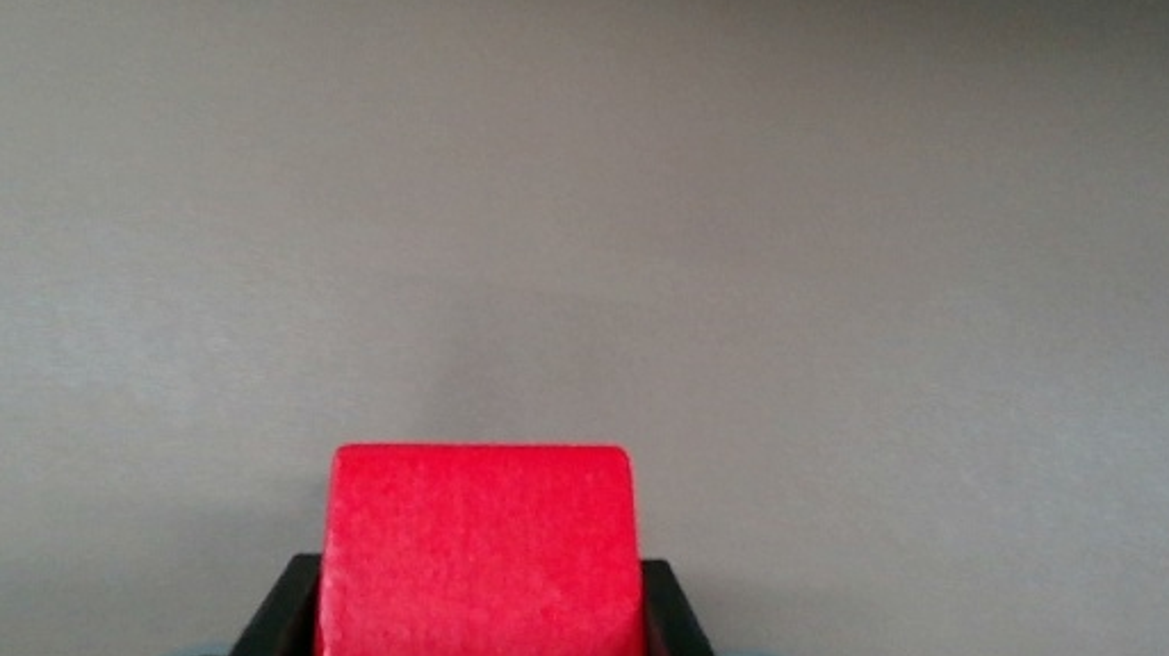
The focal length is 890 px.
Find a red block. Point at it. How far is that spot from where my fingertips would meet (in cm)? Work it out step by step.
Where the fingertips would meet: pixel (490, 607), depth ≈ 16.4 cm
Red block: pixel (479, 636), depth ≈ 13.7 cm
Forward = object depth − fingertip depth = 13.7 − 16.4 = -2.7 cm
Right of the fingertips ≈ 0.0 cm
Down from the fingertips ≈ -0.5 cm
Distance = √(forward² + right² + down²) = √((-2.7)² + 0.0² + (-0.5)²) = 2.7 cm
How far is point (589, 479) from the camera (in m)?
0.149
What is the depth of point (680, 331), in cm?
29.2
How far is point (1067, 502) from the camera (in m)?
0.279
